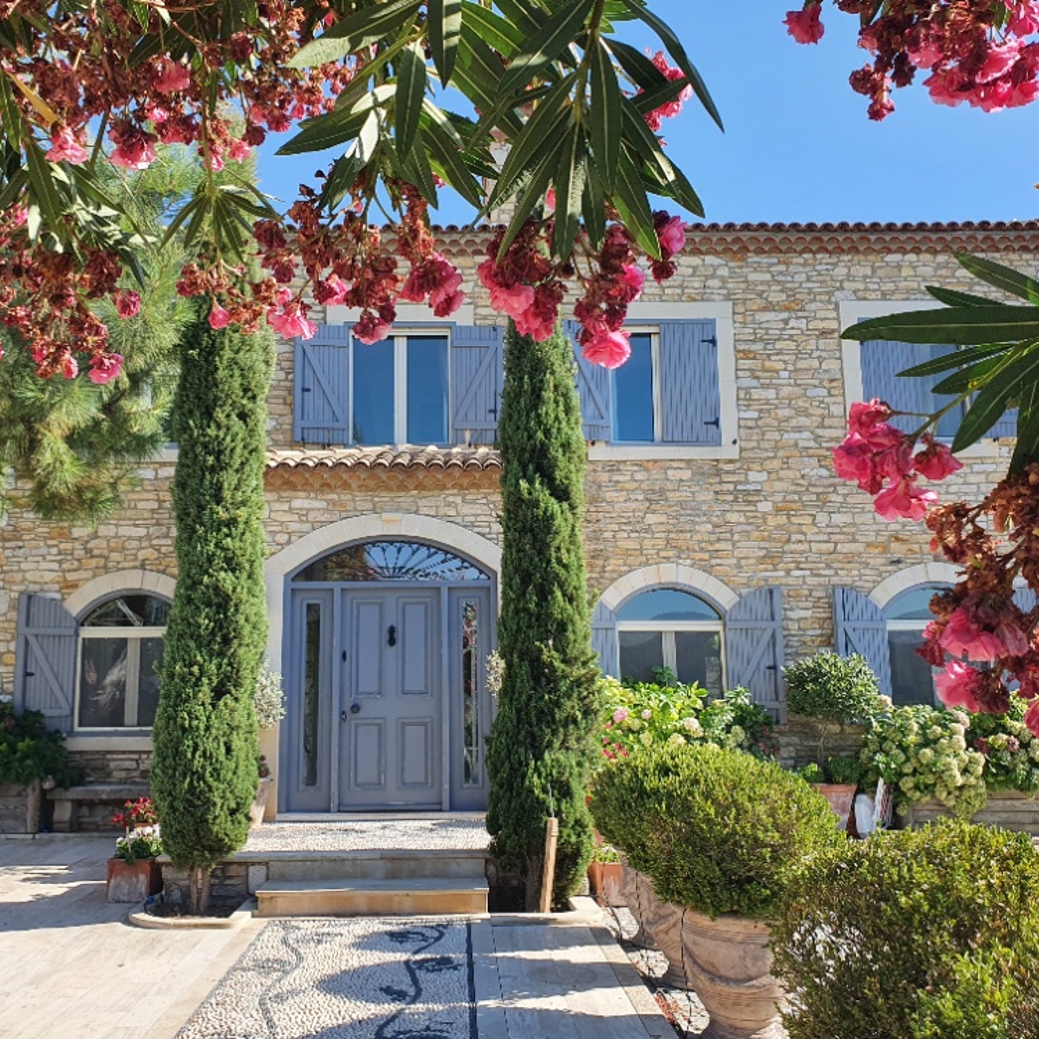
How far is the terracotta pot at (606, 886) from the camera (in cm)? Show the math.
Edge pixels: (606, 862), (606, 907)
Real size ≈ 32.5 cm
Size in pixels = 907 - 862 = 45 px
Focal length ≈ 1010 px
Distance from the camera = focal length · real size / size in pixels = 1010 · 32.5 / 45 = 729.4 cm
